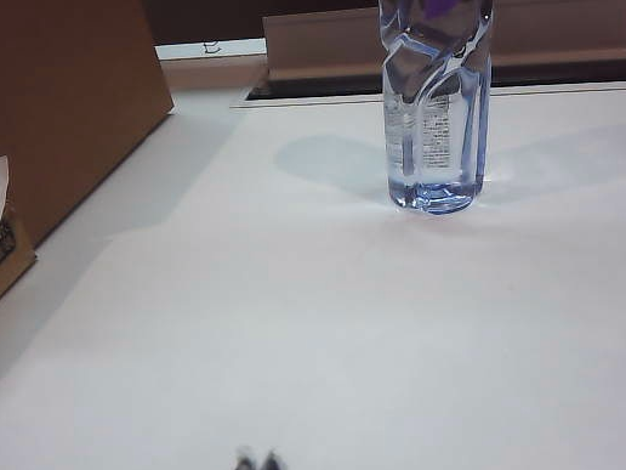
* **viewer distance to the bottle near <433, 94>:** 0.313 meters.
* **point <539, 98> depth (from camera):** 0.471 meters.
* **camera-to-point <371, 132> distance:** 0.462 meters.
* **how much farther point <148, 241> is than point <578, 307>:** 0.098 meters.
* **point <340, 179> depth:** 0.406 meters.
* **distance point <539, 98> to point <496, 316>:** 0.269 meters.
